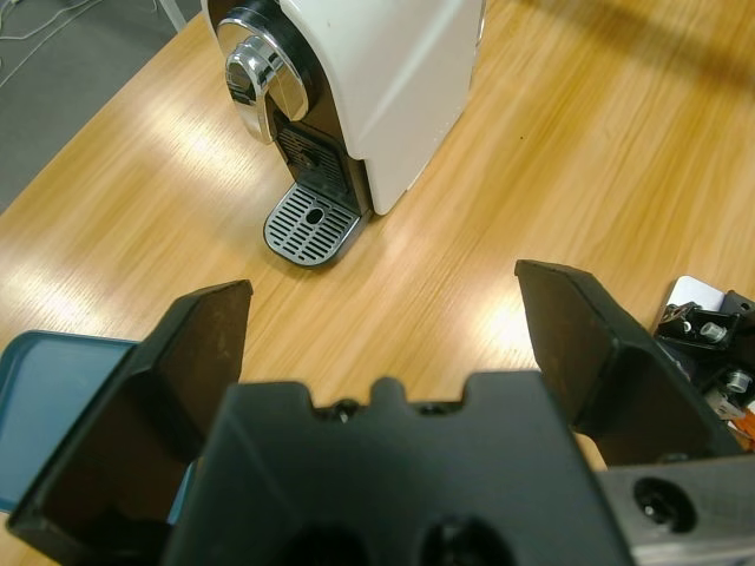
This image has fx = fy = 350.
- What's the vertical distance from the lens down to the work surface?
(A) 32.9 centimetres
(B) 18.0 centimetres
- (A) 32.9 centimetres
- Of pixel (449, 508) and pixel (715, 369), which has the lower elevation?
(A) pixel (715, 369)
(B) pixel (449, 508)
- (A) pixel (715, 369)
